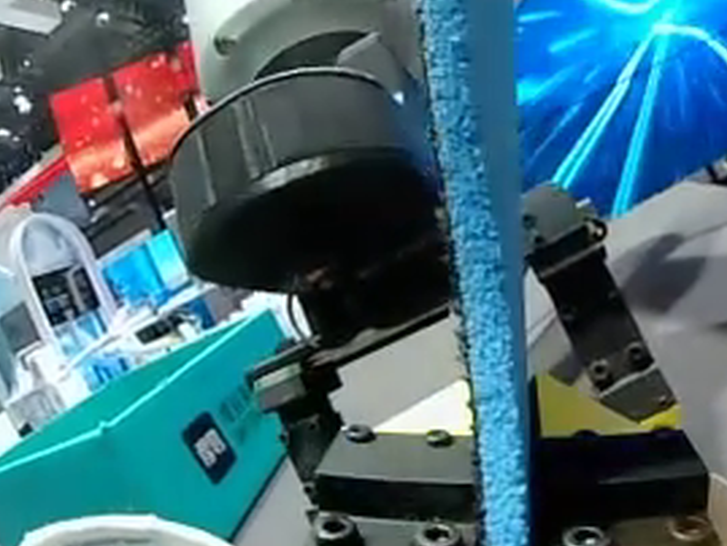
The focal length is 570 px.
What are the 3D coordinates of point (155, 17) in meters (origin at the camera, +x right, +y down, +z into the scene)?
(-2.705, -2.846, 6.157)

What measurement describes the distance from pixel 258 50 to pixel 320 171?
0.307ft

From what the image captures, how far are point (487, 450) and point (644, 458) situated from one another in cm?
2.8

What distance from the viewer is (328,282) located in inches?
7.08

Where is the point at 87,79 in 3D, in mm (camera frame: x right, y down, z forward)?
(-3595, -2121, 6304)

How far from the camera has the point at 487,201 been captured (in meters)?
0.061

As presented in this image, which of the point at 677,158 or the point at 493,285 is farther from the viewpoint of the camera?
the point at 677,158

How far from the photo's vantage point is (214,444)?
0.515m

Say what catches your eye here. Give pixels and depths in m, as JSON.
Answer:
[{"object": "blue insole", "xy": [468, 63], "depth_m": 0.056}]

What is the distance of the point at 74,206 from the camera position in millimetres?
6577

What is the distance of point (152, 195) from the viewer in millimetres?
6612

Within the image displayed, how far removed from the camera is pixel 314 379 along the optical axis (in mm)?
205

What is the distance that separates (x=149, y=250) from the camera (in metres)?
6.406

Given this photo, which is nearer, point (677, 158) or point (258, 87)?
point (258, 87)

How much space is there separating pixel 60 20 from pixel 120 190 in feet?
7.191

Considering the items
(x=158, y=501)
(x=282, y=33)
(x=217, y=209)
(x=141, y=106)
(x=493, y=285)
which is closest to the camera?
(x=493, y=285)

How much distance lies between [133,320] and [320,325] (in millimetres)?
6022

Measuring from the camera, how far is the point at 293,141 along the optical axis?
0.401ft
